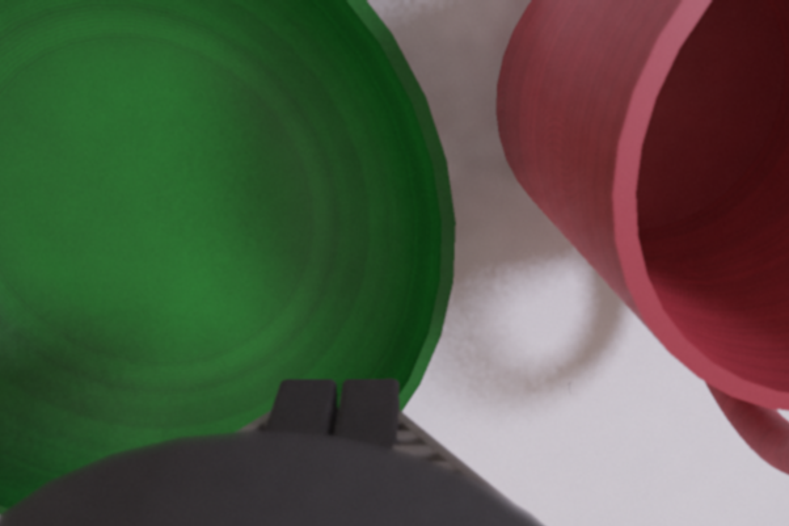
[INFO] lateral and vertical TCP move to the mug: 9.8 cm right, 1.7 cm up
[INFO] left or right from the fingertips to the bowl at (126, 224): left
[INFO] the bowl along-axis offset from the gripper tips: 7.8 cm
[INFO] the spot at (514, 49) lateral displacement from the fingertips: 3.6 cm right
[INFO] the bowl up/down from approach axis (gripper frame): 0.8 cm up
[INFO] depth at the mug: 17.1 cm
[INFO] the spot at (564, 285) lateral position vs fingertips: 5.6 cm right
